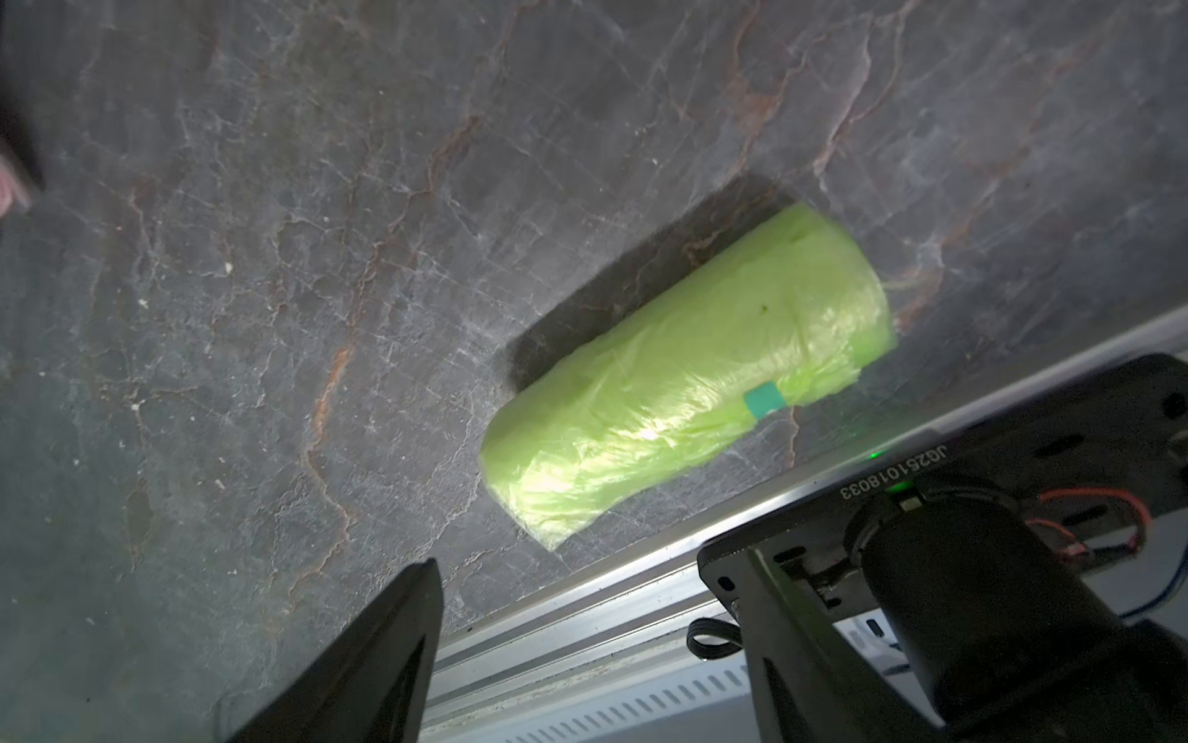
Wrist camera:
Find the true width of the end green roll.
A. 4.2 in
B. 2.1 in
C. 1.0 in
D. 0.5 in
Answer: B. 2.1 in
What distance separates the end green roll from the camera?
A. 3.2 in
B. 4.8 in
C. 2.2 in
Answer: B. 4.8 in
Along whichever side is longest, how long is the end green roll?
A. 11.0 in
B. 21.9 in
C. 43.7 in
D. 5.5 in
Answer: D. 5.5 in
